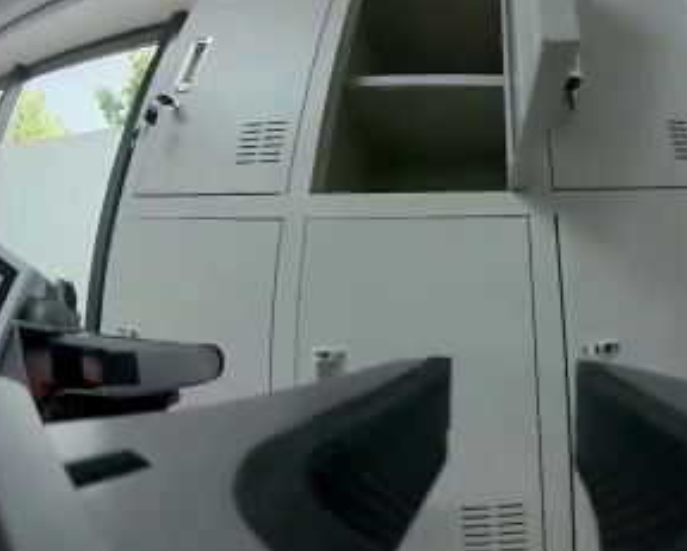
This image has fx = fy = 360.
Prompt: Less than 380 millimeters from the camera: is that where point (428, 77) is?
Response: no

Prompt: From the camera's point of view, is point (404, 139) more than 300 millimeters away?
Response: yes

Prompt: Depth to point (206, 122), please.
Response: That's 530 millimeters.

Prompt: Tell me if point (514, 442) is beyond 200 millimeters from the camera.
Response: yes

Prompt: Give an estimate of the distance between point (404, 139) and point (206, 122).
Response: Approximately 345 millimeters.

